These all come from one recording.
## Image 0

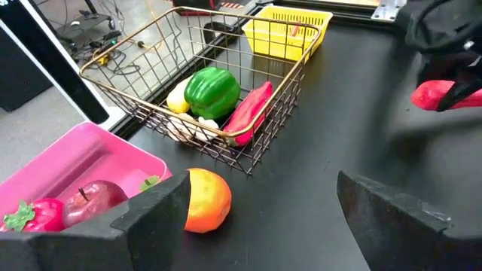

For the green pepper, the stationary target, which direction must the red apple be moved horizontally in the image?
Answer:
right
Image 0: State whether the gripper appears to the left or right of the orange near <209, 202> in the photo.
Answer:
right
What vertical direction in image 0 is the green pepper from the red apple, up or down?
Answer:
up
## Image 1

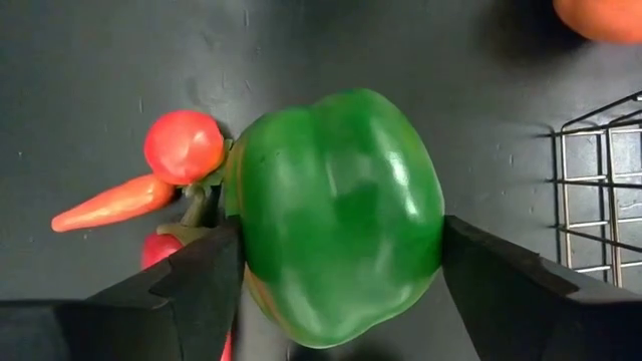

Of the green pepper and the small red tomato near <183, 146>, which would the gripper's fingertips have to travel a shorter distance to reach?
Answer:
the green pepper
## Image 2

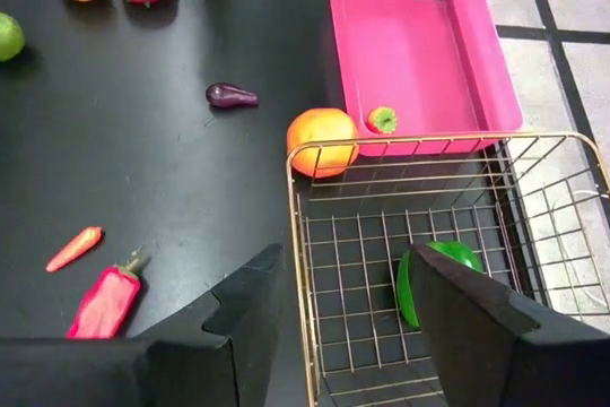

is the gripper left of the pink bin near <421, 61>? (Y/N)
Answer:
Y
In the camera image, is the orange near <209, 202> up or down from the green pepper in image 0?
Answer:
down
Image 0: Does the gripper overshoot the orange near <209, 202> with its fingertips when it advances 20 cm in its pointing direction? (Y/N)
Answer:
Y
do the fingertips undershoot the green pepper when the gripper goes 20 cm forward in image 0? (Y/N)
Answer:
Y
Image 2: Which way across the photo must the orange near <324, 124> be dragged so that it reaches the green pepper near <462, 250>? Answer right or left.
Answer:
right
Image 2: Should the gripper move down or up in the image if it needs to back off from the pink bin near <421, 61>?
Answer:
down
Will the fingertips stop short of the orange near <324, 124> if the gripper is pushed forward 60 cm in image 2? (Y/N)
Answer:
N
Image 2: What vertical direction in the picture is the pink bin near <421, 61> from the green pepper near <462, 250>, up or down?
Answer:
up
